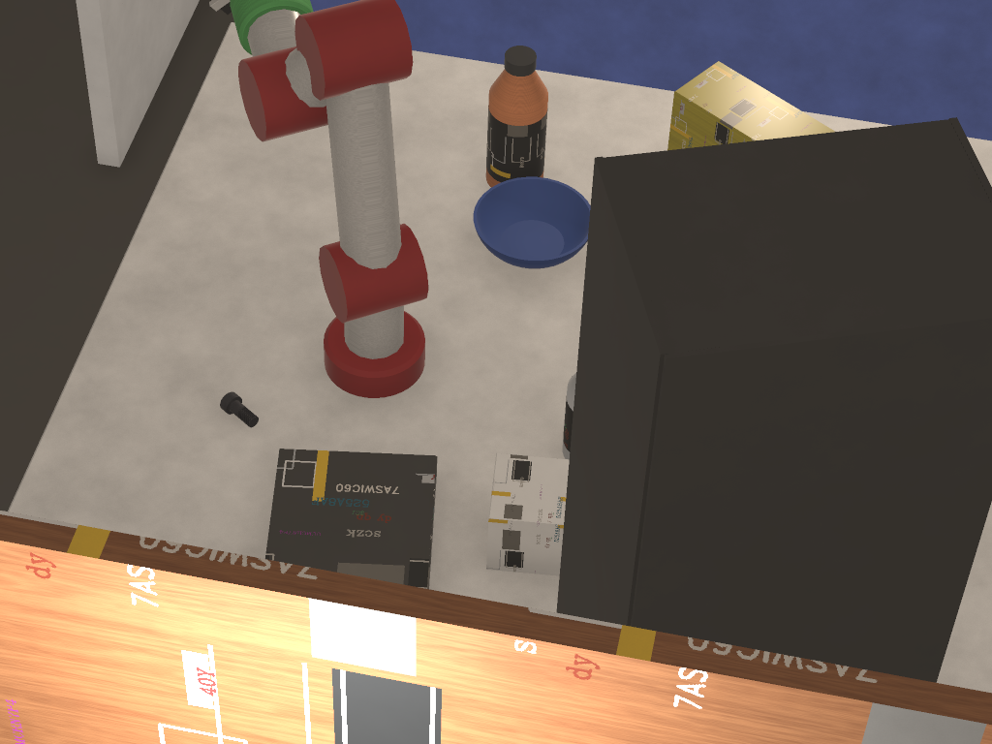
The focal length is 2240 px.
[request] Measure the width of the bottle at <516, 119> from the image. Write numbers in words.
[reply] Six centimetres.
